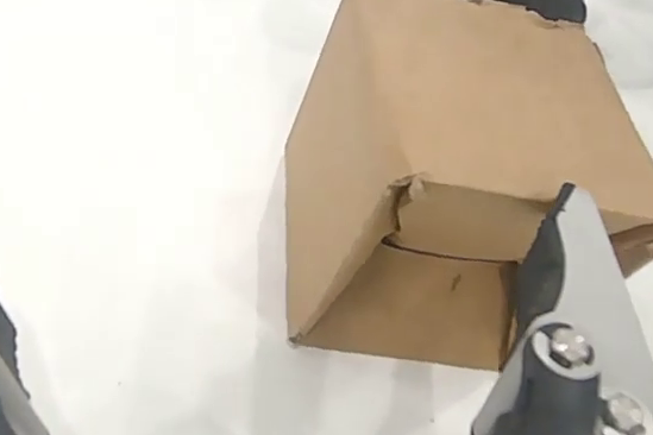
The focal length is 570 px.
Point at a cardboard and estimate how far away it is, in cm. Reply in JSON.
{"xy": [439, 130], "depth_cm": 12.8}
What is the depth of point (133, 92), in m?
0.23
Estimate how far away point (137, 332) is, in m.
0.17
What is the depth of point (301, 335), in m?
0.17
